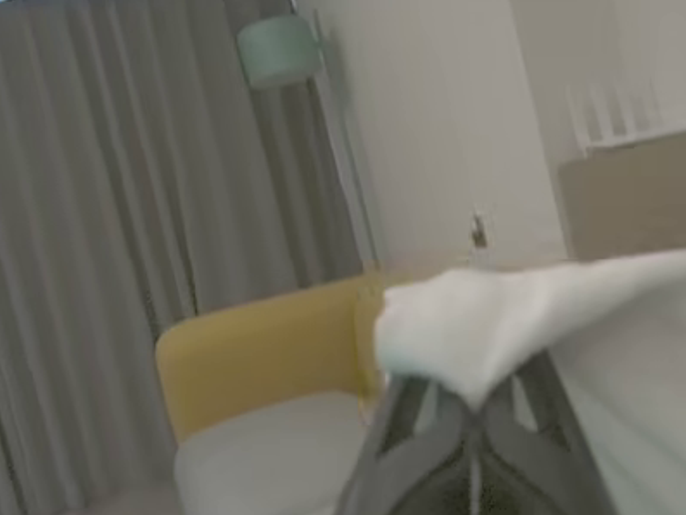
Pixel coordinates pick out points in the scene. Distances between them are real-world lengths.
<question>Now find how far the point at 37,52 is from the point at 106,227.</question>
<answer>Roughly 2.5 ft.</answer>
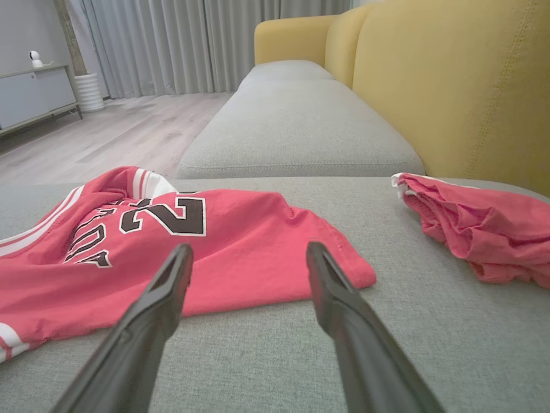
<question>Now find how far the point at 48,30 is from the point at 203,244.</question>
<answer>Roughly 12.0 ft.</answer>
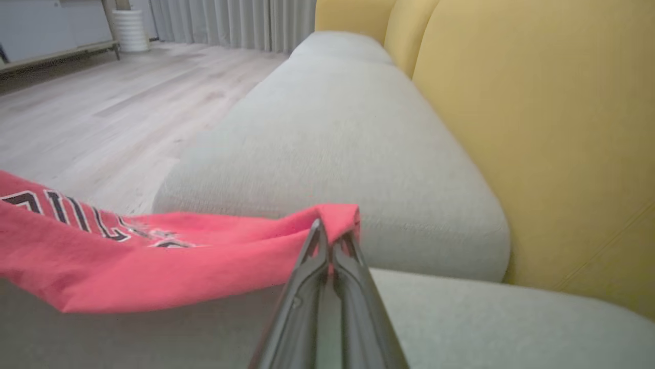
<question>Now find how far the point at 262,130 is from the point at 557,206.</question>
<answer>Roughly 1.5 ft.</answer>
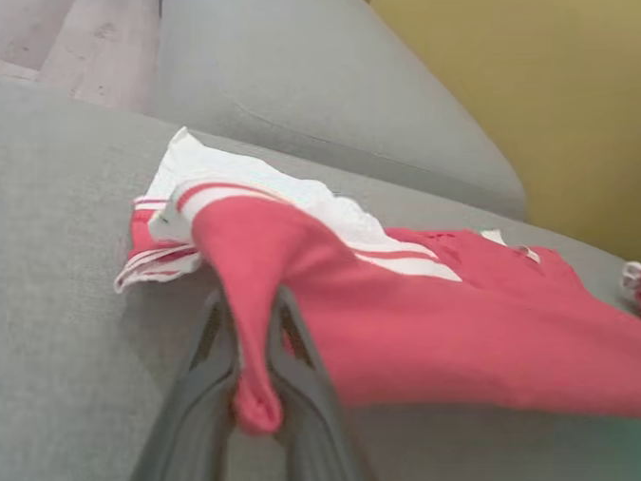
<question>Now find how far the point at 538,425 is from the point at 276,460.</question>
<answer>Roughly 0.6 ft.</answer>
